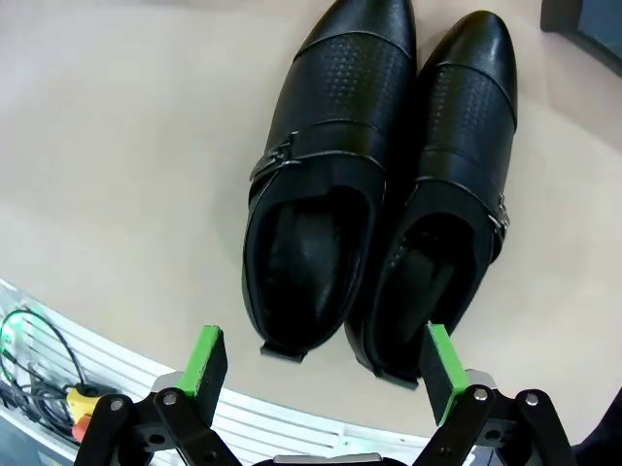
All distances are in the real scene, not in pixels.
| the spot at pixel (x=495, y=292) ↔ the spot at pixel (x=615, y=282) distance | 15.2 cm |
| depth at the spot at pixel (x=615, y=282) | 26.2 cm |
| the spot at pixel (x=183, y=201) depth (from camera) | 27.6 cm |
| estimated depth of the spot at pixel (x=240, y=416) | 48.0 cm |
| distance from camera to the spot at pixel (x=117, y=102) | 26.2 cm |
| the spot at pixel (x=495, y=292) distance from viewpoint | 27.3 cm |
| farther item, the spot at pixel (x=294, y=422) vs the spot at pixel (x=385, y=130) | the spot at pixel (x=294, y=422) |
| d(the spot at pixel (x=240, y=416), the spot at pixel (x=385, y=130)) | 46.6 cm |
